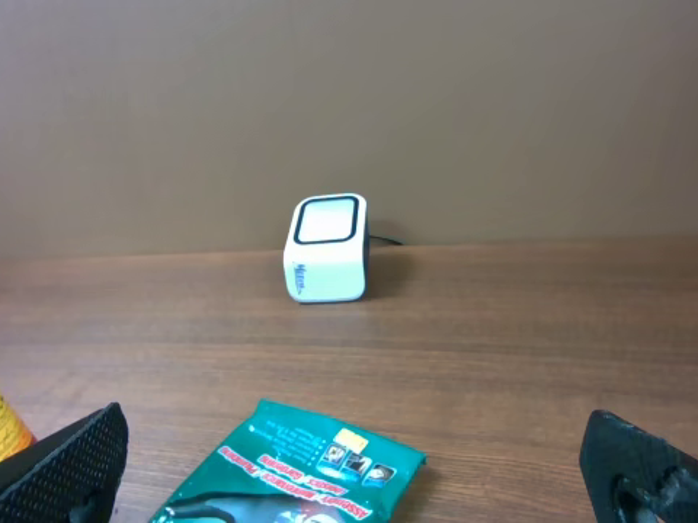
**Question:** What's the distance from my viewpoint to the spot at (16,403)?
[A] 44.3 centimetres
[B] 75.4 centimetres
**Answer:** A

**Question:** Say the depth of the spot at (666,207).
[A] 171.8 centimetres
[B] 117.2 centimetres
[C] 54.5 centimetres
[D] 79.9 centimetres
**Answer:** C

**Question:** What distance separates the spot at (130,317) from the camera?
[A] 56.6 centimetres
[B] 89.6 centimetres
**Answer:** A

**Question:** the camera and the spot at (418,439) more than 10 centimetres apart?
[A] No
[B] Yes
**Answer:** B

